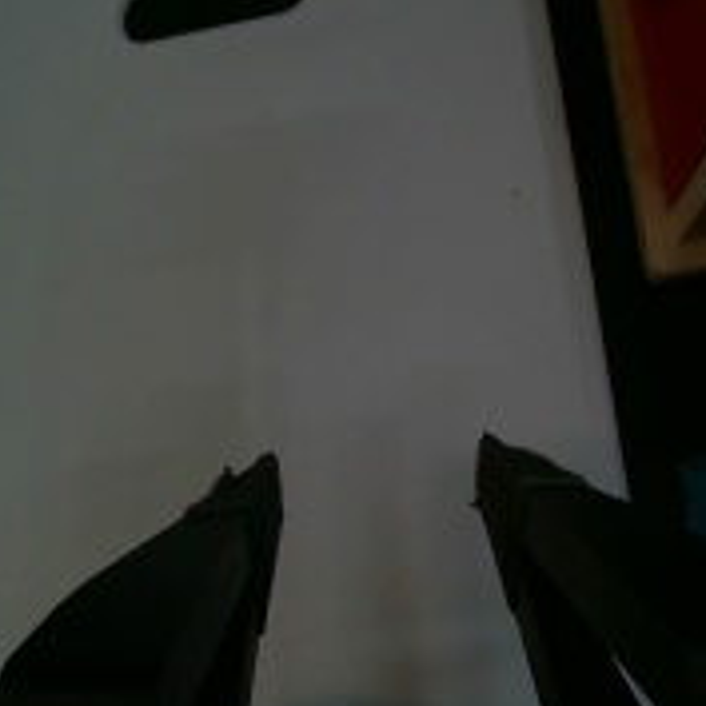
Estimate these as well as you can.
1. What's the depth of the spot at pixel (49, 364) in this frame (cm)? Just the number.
23.4
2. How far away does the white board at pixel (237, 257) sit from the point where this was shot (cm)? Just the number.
23.8
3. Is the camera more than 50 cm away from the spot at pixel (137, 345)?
nope
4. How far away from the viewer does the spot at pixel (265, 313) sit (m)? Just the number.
0.232
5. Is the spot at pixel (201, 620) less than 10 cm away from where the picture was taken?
yep
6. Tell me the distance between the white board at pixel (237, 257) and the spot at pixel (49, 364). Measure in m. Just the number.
0.078
